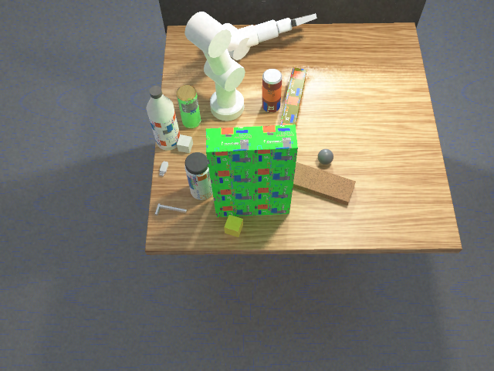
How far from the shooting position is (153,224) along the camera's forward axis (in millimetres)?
1336

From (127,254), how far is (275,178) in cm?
100.9

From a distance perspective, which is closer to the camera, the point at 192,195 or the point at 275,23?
the point at 192,195

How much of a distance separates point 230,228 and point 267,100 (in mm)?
390

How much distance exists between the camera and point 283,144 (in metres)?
1.072

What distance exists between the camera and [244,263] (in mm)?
1967

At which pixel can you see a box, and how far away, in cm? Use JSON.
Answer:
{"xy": [323, 183], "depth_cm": 136.1}

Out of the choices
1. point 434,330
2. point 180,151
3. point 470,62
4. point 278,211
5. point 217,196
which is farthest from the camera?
point 470,62

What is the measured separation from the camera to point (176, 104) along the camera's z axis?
1517 mm

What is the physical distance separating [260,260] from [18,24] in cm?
171.2

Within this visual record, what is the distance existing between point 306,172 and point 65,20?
1788 mm

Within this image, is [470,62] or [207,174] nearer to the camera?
[207,174]

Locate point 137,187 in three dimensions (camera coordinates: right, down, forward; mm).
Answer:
(-446, 8, 2130)

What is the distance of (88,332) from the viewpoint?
1.853m

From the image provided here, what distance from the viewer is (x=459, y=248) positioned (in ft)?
4.238

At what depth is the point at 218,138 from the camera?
1.081 metres

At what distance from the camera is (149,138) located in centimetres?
224.3

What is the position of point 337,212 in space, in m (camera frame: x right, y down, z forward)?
(0.234, 0.069, 1.344)
